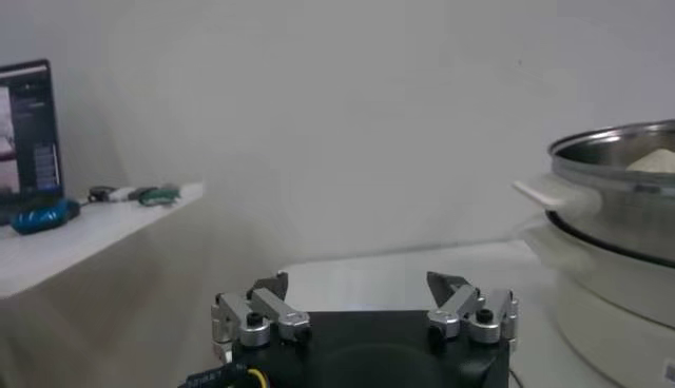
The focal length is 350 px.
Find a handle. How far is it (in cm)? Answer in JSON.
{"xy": [563, 197], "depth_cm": 30.9}
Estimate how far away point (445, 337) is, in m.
0.15
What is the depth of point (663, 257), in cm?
26.4
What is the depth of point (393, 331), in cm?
16.0
